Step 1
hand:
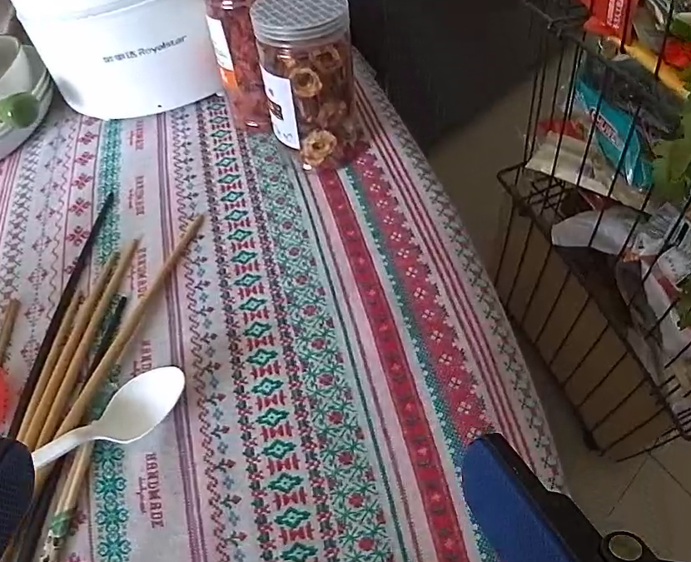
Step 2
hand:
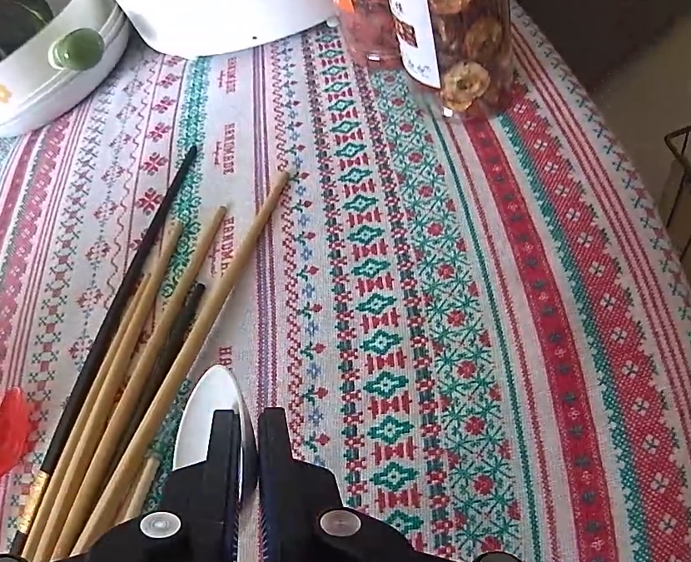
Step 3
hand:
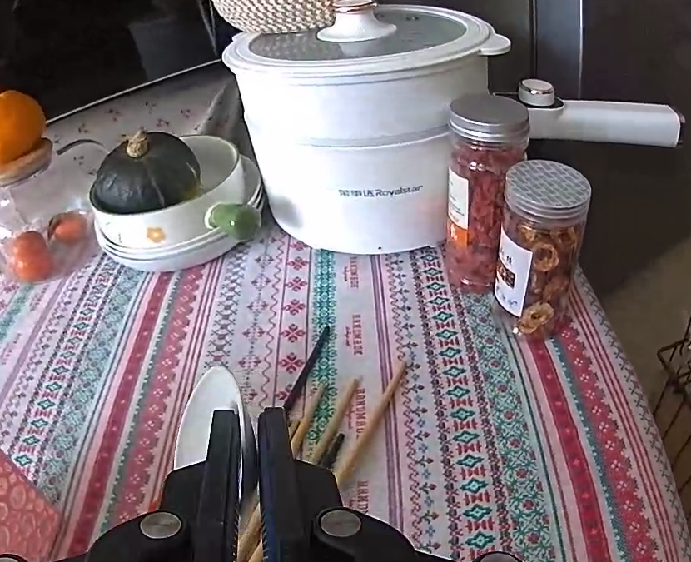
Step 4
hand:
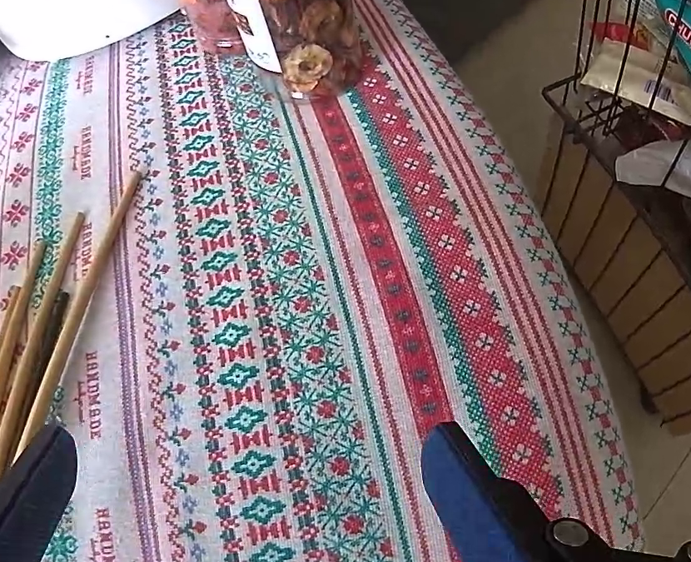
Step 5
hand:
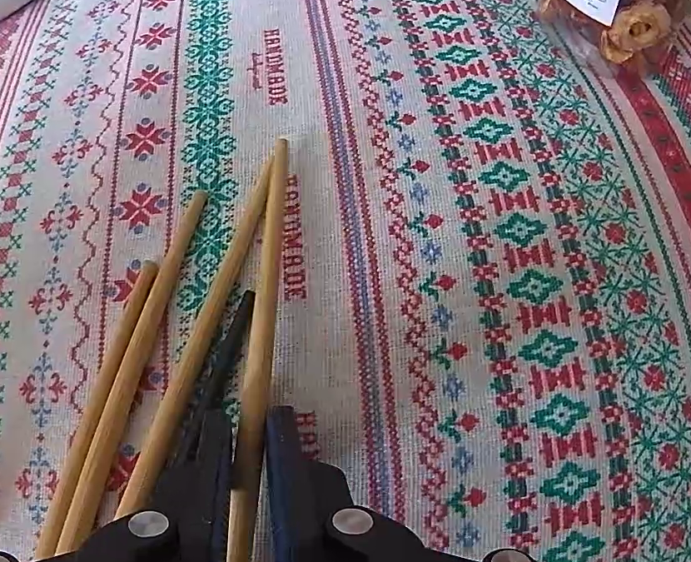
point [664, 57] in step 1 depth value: 24.5 cm
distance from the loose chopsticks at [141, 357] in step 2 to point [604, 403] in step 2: 19.2 cm
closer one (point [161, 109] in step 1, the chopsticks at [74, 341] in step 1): the chopsticks at [74, 341] in step 1
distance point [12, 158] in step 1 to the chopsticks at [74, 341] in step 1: 22.8 cm
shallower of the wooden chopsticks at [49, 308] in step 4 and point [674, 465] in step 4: the wooden chopsticks at [49, 308] in step 4
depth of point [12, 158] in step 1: 38.2 cm
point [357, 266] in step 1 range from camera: 30.3 cm
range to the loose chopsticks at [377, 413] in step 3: 32.0 cm
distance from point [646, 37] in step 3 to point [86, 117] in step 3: 72.3 cm
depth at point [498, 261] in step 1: 56.5 cm
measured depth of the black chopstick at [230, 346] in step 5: 13.3 cm
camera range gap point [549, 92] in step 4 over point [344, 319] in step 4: 16.7 cm
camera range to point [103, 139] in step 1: 38.4 cm
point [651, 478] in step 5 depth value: 11.1 cm
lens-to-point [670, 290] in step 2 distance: 18.3 cm
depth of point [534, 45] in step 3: 51.4 cm
